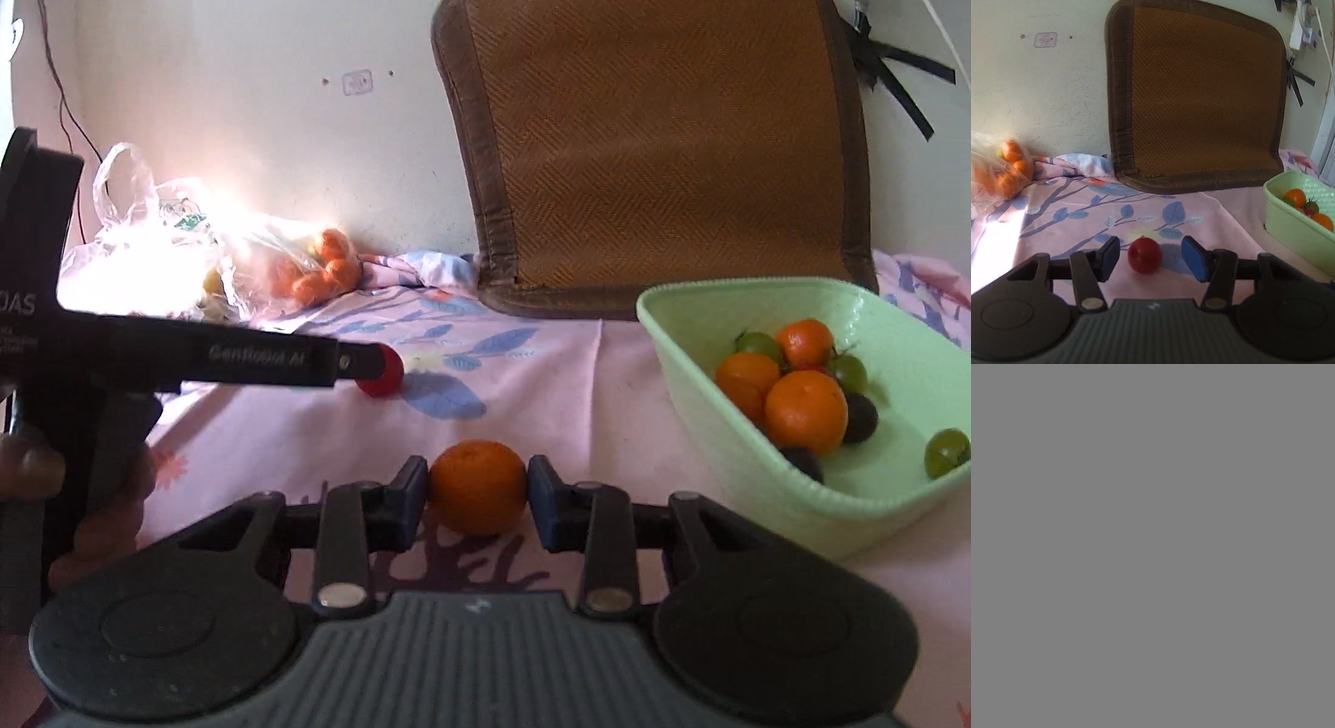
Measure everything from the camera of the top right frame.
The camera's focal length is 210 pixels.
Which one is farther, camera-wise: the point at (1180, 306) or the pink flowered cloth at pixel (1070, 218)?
pink flowered cloth at pixel (1070, 218)
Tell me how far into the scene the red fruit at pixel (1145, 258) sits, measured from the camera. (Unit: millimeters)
152
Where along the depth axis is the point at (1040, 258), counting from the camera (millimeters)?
84
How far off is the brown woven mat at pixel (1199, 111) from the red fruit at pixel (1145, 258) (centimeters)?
27.4
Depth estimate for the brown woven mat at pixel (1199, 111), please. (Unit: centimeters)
34.0
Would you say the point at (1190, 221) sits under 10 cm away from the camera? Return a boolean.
False
